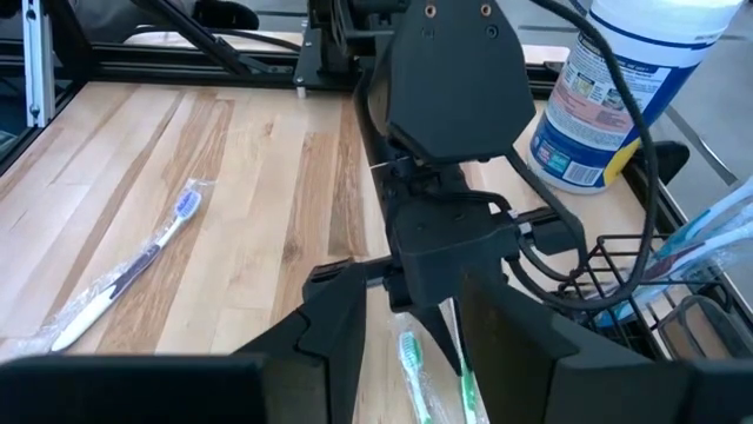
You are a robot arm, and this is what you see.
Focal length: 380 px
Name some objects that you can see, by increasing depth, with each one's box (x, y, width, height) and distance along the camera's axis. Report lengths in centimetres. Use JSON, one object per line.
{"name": "green toothbrush", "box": [399, 331, 33, 93], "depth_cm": 31.3}
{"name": "blue toothbrush", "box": [51, 190, 150, 162], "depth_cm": 38.8}
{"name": "white wipes canister", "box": [528, 0, 213, 193], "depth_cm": 39.2}

